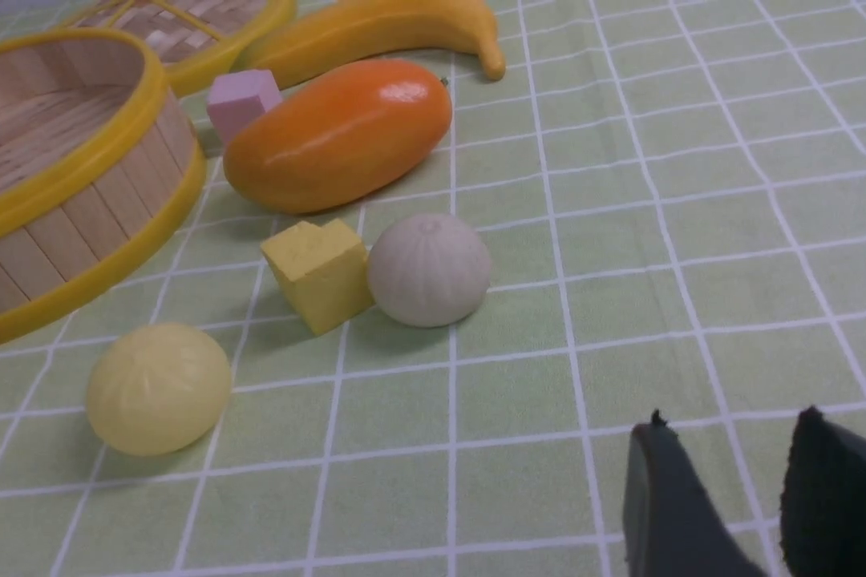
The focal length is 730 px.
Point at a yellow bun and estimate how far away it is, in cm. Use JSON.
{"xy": [159, 389], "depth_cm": 27.0}
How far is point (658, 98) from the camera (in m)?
0.395
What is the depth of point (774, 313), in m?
0.279
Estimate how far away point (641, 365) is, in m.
0.274
